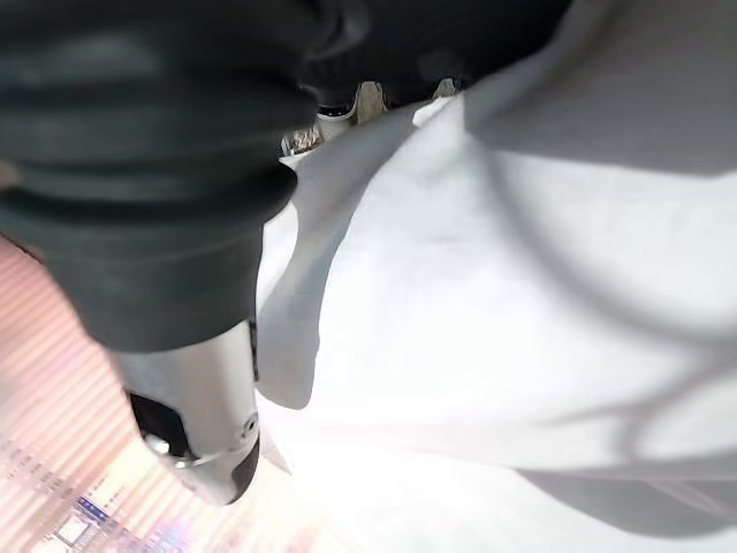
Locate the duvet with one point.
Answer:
(495, 265)

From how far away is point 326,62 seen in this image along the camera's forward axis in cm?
8.7

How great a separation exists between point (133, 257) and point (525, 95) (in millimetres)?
89

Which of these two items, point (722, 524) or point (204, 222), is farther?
point (722, 524)

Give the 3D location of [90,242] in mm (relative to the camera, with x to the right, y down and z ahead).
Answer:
(-47, -9, 66)

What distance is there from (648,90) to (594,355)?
0.061 meters

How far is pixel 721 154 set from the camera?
0.067 meters

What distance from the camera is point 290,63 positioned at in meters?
0.068

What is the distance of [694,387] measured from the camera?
73mm

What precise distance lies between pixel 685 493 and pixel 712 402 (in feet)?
0.130

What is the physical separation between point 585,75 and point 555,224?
0.113ft

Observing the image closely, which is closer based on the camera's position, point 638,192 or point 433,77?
point 638,192

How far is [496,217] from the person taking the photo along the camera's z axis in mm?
83

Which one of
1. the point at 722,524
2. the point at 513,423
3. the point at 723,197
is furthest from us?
the point at 722,524

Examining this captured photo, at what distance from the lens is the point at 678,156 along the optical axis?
6.9cm

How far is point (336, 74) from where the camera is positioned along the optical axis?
0.294 feet

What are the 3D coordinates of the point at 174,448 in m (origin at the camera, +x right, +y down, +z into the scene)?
(-0.051, 0.044, 0.105)

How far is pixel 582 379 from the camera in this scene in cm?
8.0
